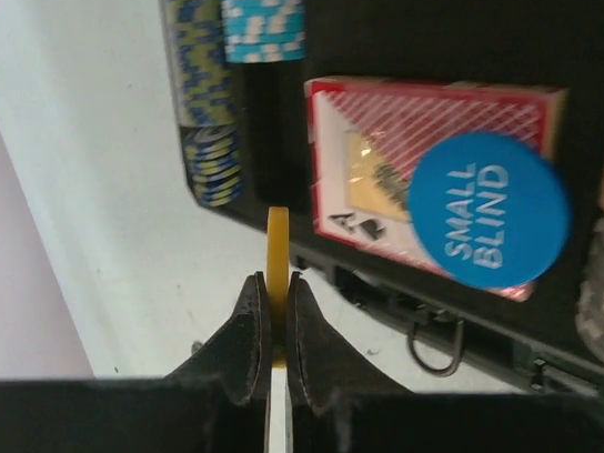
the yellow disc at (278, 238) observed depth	13cm
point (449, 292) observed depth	18cm
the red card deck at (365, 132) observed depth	18cm
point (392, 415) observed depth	3cm
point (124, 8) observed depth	39cm
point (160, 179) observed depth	44cm
